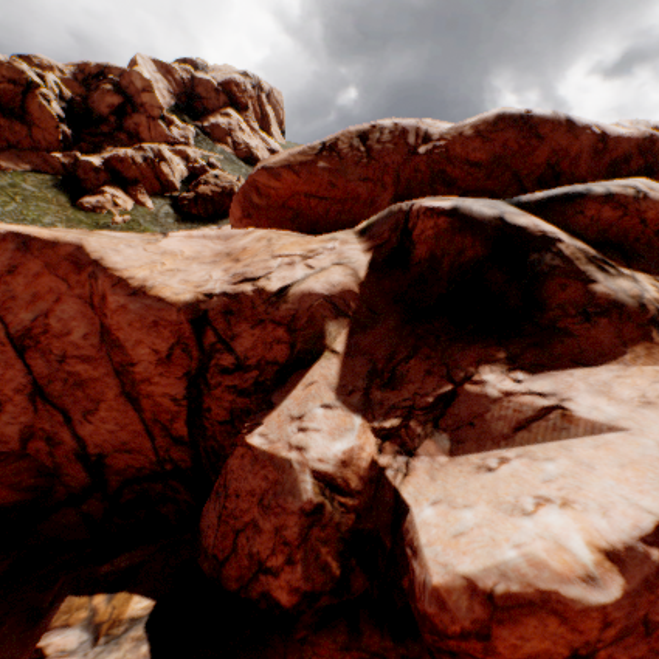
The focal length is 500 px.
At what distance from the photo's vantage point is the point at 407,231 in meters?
17.6

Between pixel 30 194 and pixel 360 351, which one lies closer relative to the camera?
pixel 360 351

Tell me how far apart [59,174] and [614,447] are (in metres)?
65.8

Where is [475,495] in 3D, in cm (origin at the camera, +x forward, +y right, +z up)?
(1018, 311, -354)

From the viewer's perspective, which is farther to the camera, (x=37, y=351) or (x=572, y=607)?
(x=37, y=351)

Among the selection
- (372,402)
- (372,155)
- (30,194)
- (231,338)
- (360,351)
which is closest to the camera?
(372,402)

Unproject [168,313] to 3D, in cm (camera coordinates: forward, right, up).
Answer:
(1640, -516, 45)

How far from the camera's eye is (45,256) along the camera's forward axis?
1861cm

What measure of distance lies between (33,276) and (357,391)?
12914 mm

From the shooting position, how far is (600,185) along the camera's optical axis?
57.2ft

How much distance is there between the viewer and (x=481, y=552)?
27.3 ft

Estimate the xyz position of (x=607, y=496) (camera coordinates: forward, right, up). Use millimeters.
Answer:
(8583, 5057, -3055)

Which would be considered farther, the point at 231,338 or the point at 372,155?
the point at 372,155

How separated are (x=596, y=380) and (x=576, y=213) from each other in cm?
733

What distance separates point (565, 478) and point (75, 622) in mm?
11161

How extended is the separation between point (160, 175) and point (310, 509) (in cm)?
6076

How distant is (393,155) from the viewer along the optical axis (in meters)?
23.6

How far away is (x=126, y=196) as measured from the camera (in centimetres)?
6026

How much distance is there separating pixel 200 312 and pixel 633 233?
1513 cm

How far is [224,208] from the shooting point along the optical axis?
62.3 m

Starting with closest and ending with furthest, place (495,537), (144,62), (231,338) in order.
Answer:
(495,537) → (231,338) → (144,62)

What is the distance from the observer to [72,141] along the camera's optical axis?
2536 inches

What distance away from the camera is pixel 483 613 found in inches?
298
